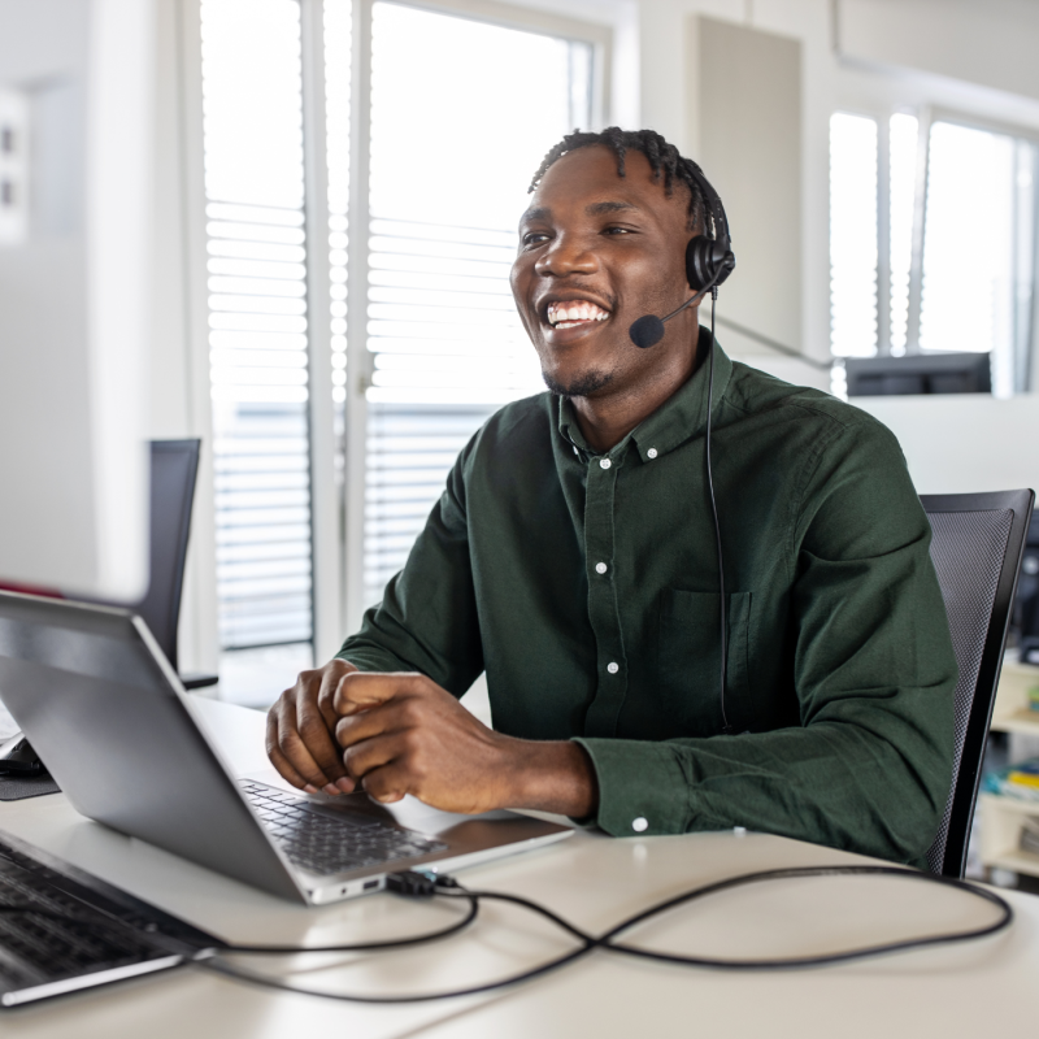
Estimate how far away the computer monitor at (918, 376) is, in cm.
309.6
